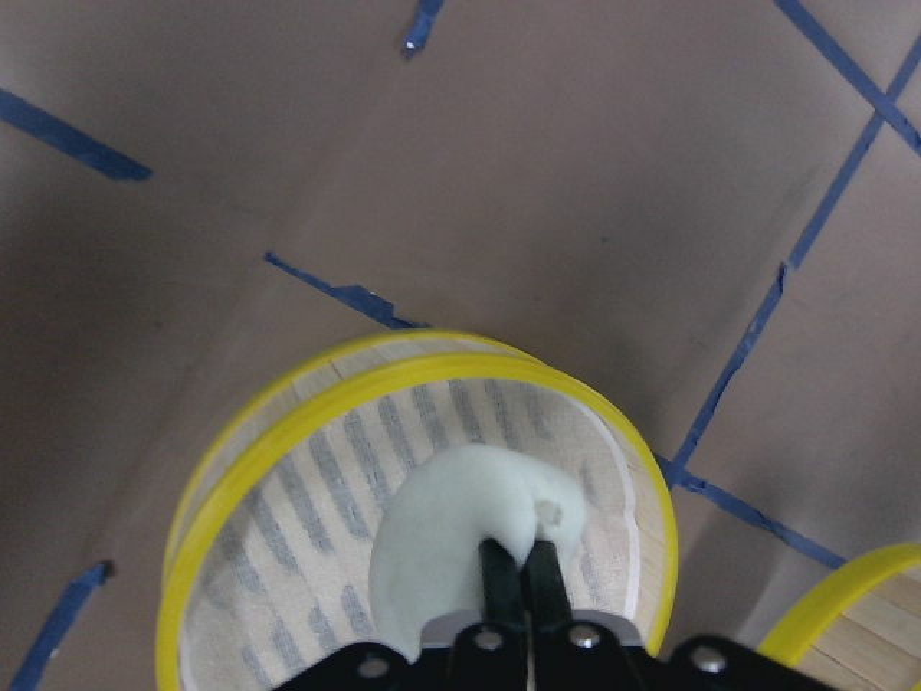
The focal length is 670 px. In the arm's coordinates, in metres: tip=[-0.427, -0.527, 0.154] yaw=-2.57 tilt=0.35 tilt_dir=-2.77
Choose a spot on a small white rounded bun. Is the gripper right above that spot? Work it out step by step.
Small white rounded bun: at (478, 493)
Going straight down, the gripper lands at: (418, 467)
Offset right in the picture: about -0.002 m
Offset up in the picture: about 0.017 m (as if seen from straight overhead; perspective puts the point's pixel below the landing spot)
Picture right, in the arm's axes = (cos(yaw), sin(yaw)) = (cos(-2.57), sin(-2.57)) = (-0.841, -0.541)
Picture up, in the arm's axes = (-sin(yaw), cos(yaw)) = (0.541, -0.841)
Move = offset right * picture right + offset up * picture up = -0.002 * (-0.841, -0.541) + 0.017 * (0.541, -0.841) = (0.011, -0.013) m
Target = tip + move = (-0.427, -0.527) + (0.011, -0.013) = (-0.416, -0.540) m
Length of the move = sqrt(0.011^2 + (-0.013)^2) = 0.017 m
Lined up (within 0.02 m)? 0.017 < 0.02, so yes
